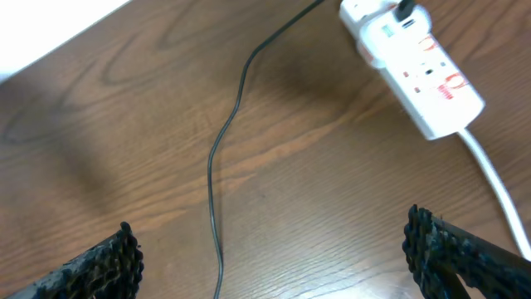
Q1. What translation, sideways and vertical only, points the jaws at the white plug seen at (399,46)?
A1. Right: 144 millimetres, up: 51 millimetres

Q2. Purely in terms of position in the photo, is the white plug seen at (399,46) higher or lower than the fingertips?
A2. Higher

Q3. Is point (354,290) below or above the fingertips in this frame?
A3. Below

